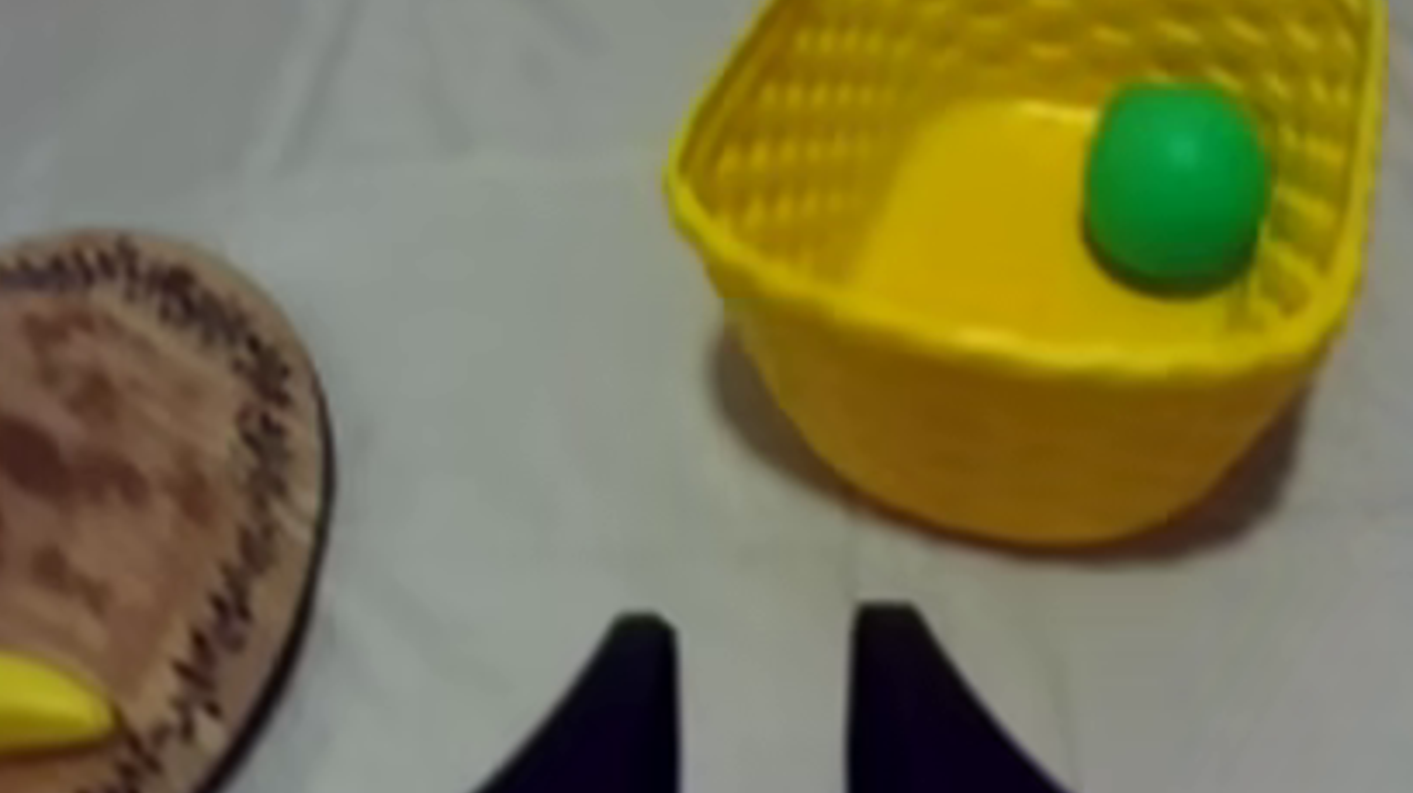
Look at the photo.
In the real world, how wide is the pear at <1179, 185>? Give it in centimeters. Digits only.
6.0
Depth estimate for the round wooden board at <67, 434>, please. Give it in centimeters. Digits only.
43.1
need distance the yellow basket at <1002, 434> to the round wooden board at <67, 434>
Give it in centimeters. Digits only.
33.2
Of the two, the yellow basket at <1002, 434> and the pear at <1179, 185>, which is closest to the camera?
yellow basket
